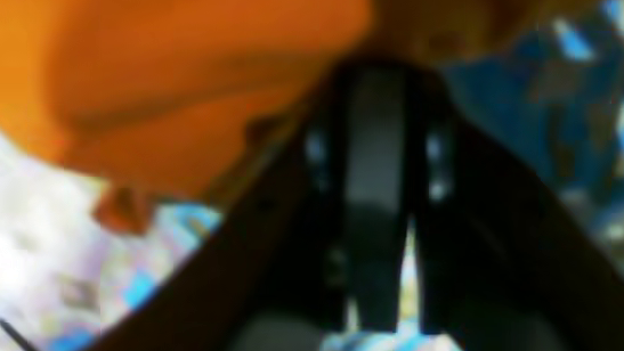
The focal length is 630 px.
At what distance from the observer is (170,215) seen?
0.187 metres

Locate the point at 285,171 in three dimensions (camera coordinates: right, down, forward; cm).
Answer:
(-0.3, -0.1, 9.4)

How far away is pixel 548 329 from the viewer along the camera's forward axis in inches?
2.49

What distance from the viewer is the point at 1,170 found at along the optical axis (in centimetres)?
18.6

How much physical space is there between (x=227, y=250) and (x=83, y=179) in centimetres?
11.8

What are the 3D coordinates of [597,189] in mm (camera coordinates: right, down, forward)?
(77, 4, 160)

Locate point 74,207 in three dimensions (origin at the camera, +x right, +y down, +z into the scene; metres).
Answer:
(-0.067, 0.009, 0.190)

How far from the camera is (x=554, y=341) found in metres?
0.062

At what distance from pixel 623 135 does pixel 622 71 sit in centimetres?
1.8

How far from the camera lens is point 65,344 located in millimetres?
218

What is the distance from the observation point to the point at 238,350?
66 mm

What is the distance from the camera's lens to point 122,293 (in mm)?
204

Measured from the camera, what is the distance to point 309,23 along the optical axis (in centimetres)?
12.7

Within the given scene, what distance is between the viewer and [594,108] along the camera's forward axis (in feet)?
0.487
